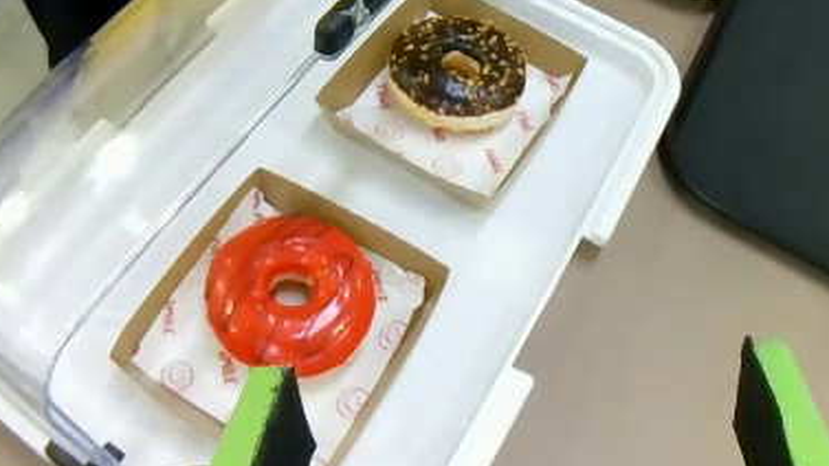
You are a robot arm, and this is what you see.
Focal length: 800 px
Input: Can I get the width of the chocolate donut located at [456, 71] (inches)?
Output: 4 inches
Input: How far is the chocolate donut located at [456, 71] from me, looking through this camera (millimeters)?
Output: 524 millimeters or so.
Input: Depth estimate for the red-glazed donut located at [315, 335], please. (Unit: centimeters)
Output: The camera is 39 centimeters from the red-glazed donut located at [315, 335].
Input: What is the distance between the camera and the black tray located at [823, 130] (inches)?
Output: I'd say 23 inches.
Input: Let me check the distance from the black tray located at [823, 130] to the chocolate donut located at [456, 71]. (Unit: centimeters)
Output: Roughly 30 centimeters in a straight line.
